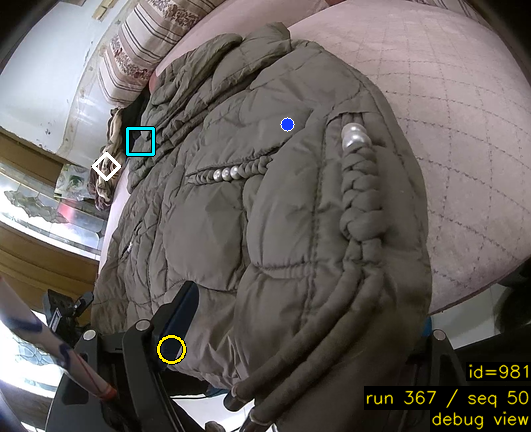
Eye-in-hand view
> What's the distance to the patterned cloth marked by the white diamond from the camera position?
774mm
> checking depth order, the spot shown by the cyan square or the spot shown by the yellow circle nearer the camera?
The spot shown by the yellow circle
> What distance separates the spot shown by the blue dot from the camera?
142mm
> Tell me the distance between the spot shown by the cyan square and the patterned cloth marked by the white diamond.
639mm
